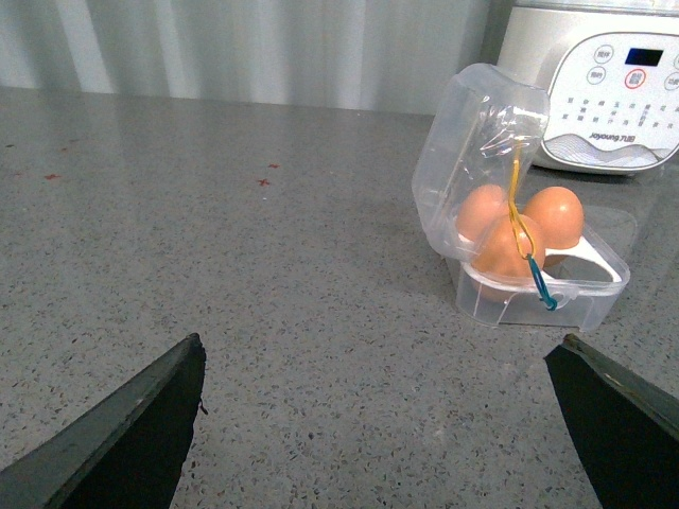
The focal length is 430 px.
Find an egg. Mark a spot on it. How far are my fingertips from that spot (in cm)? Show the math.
Where the fingertips would meet: at (376, 350), depth ≈ 10.2 cm
Egg: at (555, 207), depth ≈ 28.3 cm
Ahead = object depth - fingertip depth = 28.3 - 10.2 = 18.1 cm
Right of the fingertips ≈ 13.7 cm
Down from the fingertips ≈ -5.8 cm
Distance = sqrt(ahead^2 + right^2 + down^2) = sqrt(18.1^2 + 13.7^2 + (-5.8)^2) = 23.4 cm
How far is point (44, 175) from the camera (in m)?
0.420
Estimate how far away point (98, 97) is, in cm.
72.1
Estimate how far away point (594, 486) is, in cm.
8.8
